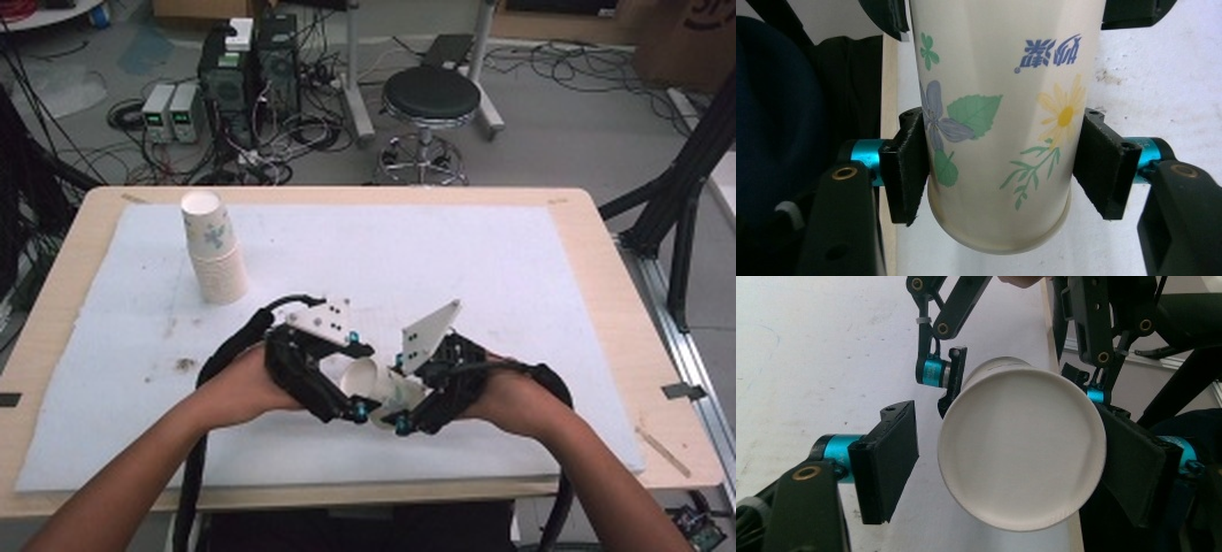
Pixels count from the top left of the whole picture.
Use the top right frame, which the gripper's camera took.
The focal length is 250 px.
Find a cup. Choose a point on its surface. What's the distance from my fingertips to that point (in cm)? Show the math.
Where the fingertips would meet: at (998, 152), depth ≈ 11.2 cm
Cup: at (1002, 125), depth ≈ 7.2 cm
Ahead = object depth − fingertip depth = 7.2 − 11.2 = -4.0 cm
Right of the fingertips ≈ -0.2 cm
Down from the fingertips ≈ -1.0 cm
Total distance = √(ahead² + right² + down²) = √((-4.0)² + (-0.2)² + (-1.0)²) = 4.1 cm
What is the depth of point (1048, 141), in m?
0.076
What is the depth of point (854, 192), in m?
0.061
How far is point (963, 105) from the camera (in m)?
0.071
